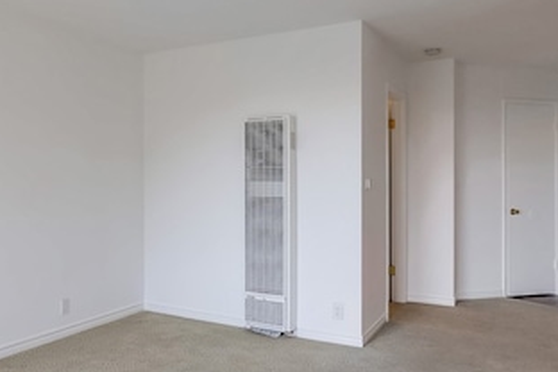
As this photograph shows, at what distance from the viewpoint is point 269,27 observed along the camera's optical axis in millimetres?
4055

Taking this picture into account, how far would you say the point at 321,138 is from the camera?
13.6ft

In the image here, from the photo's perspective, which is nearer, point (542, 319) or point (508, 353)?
point (508, 353)

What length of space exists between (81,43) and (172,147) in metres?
1.25

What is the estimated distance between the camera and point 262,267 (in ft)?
13.7

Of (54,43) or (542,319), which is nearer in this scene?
(54,43)

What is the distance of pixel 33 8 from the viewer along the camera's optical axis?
3236 mm

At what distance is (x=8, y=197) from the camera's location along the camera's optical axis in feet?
10.7

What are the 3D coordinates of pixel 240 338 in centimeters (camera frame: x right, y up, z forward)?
(-33, -122, 402)

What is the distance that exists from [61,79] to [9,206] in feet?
3.68

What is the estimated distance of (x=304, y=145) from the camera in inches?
165

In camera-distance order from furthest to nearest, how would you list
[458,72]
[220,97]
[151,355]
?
[458,72] → [220,97] → [151,355]

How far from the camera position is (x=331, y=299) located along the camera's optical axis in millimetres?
4093

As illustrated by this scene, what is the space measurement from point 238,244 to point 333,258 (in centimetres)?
81

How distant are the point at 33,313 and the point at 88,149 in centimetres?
142

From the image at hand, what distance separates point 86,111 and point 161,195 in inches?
43.0

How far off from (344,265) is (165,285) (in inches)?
66.1

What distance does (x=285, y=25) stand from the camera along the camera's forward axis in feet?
13.2

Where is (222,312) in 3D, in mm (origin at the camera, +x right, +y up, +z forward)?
(-519, -1119, 4437)

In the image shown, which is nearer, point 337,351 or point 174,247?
point 337,351

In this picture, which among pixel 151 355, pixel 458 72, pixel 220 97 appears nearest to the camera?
pixel 151 355

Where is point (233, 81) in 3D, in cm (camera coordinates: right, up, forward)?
(-42, 92, 441)

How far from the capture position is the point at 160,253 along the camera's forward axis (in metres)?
4.64
